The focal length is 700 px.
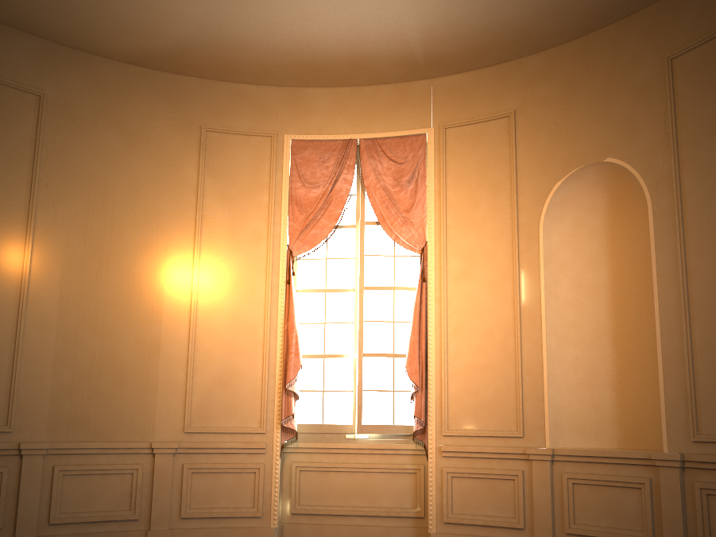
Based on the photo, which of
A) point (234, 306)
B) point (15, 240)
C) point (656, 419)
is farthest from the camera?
point (234, 306)

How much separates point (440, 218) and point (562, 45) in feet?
5.84

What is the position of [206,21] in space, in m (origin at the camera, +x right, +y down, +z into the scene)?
(-1.23, -2.01, 5.82)

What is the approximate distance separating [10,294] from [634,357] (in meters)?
4.99

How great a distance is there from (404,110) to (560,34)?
5.07ft

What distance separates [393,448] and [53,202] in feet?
11.8

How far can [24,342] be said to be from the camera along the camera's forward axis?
5.63m

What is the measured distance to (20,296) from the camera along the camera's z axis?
5.66 metres

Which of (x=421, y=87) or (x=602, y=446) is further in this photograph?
(x=421, y=87)

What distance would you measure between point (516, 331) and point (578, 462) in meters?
1.15

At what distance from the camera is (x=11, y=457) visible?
5.43 metres

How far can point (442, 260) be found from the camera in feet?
20.5

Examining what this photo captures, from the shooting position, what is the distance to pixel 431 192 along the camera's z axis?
21.1 feet

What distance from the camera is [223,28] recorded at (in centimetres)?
592

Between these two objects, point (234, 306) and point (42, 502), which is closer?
point (42, 502)

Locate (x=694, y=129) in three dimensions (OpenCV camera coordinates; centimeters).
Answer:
(238, -99, 499)

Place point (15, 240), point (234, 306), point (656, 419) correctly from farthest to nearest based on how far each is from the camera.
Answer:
1. point (234, 306)
2. point (15, 240)
3. point (656, 419)

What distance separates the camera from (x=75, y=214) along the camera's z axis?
19.8 ft

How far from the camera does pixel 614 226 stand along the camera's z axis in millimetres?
5897

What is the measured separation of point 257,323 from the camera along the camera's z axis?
6386 millimetres

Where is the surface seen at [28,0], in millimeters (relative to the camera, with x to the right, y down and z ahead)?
(-2554, -2075, 5597)

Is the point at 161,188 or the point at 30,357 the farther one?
the point at 161,188

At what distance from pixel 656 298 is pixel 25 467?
4916 millimetres
